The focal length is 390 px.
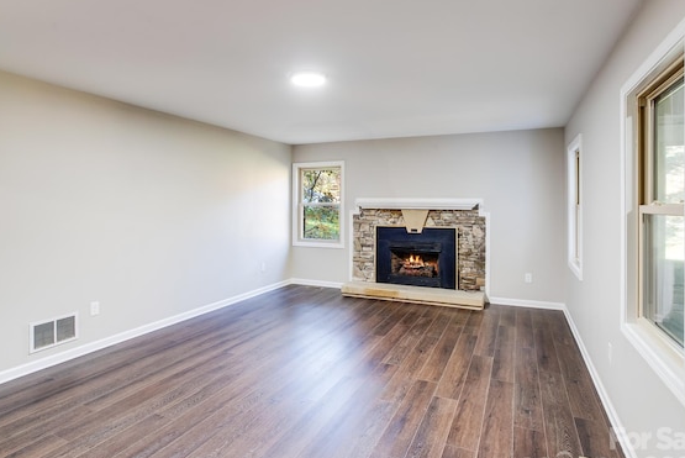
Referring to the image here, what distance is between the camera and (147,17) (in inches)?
85.3

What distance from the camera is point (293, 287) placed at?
6.44m

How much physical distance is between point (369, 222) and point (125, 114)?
361cm

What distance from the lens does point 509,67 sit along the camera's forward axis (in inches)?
115

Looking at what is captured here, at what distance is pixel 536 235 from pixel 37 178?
542 cm

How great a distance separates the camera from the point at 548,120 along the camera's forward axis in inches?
182

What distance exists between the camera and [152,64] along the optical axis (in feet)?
9.41

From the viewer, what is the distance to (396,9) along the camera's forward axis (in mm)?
2072

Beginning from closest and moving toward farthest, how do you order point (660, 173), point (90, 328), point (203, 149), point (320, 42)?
1. point (660, 173)
2. point (320, 42)
3. point (90, 328)
4. point (203, 149)

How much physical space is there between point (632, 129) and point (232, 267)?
4572mm

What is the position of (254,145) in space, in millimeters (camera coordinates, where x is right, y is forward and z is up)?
(-1271, 5750, 1216)

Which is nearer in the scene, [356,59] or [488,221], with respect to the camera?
[356,59]

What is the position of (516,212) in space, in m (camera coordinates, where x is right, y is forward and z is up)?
(2.33, 5.28, 0.21)

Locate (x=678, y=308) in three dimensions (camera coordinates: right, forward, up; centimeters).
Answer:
(150, 175, -35)

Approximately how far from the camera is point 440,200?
5.64 m

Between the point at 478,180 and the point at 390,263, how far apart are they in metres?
1.77

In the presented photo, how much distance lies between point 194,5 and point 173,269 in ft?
10.3

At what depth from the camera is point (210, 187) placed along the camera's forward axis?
16.3ft

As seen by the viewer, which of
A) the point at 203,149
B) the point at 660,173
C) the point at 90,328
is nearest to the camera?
the point at 660,173

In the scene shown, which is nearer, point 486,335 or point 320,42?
point 320,42

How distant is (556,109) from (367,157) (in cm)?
273

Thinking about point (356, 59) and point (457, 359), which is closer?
point (356, 59)

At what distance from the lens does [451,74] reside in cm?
307
